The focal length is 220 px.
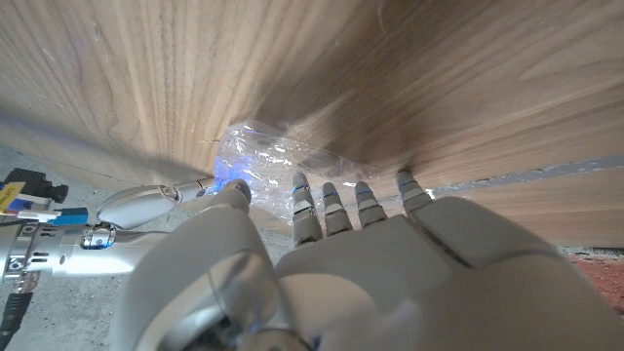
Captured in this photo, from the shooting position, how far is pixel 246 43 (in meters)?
0.099

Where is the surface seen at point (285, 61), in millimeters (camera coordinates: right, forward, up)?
(-11, 105, 53)

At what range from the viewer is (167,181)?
0.375 m

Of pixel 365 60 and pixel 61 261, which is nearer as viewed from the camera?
pixel 365 60

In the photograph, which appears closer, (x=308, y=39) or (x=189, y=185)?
(x=308, y=39)

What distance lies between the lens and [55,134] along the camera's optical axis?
0.845 ft

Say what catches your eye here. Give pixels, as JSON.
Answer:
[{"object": "wrap", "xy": [260, 159]}]

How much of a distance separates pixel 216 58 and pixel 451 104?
0.399 feet

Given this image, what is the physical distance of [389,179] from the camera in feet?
0.633

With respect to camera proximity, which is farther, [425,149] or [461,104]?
[425,149]

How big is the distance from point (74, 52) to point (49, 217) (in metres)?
0.154

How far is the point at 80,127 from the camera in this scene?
0.224 m

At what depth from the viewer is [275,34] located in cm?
9.3

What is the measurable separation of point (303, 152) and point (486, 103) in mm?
110

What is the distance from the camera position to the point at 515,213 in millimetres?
227

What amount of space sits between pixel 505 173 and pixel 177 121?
25.6cm

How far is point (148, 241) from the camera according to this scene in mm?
236

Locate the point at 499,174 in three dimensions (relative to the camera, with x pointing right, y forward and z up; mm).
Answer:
(146, 164, 5)
